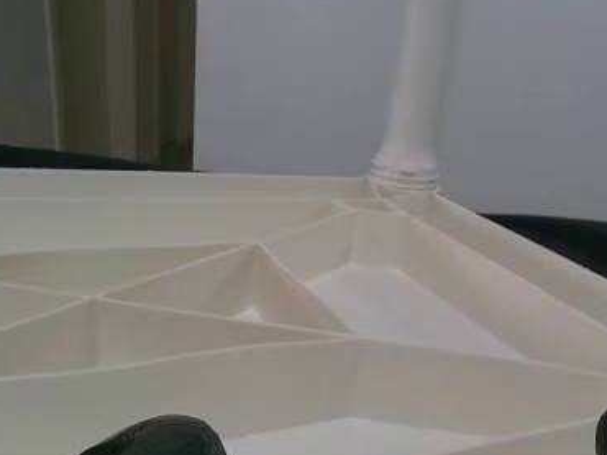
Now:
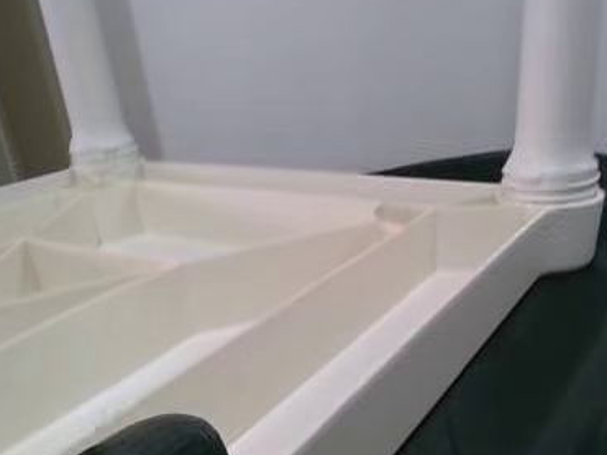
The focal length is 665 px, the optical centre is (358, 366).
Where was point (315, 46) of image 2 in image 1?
[490, 82]
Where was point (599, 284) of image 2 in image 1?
out of view
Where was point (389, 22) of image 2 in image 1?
[570, 72]
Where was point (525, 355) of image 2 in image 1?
out of view
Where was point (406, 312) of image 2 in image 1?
out of view
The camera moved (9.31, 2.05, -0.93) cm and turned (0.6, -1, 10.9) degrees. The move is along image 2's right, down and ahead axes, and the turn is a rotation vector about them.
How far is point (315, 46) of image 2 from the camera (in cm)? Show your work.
In image 1: (490, 82)
Lens distortion: small
With the camera's turn undone = (490, 82) rotated by (-0.6, 1, -10.9) degrees = (446, 68)
Disparity in x = 446 - 315 = 131 px
Pixels from centre = 446 - 358 = 88 px
Depth = (focal length * move right - pixels from centre * move ahead) / disparity = (665 * 9.31 - 88 * (-0.93)) / 131 = (6191.15 - (-81.84)) / 131 = 6272.99 / 131 = 47.9 cm
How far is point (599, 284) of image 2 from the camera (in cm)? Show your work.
In image 1: out of view, so can't triangulate
Estimated depth ≈ 29.5 cm
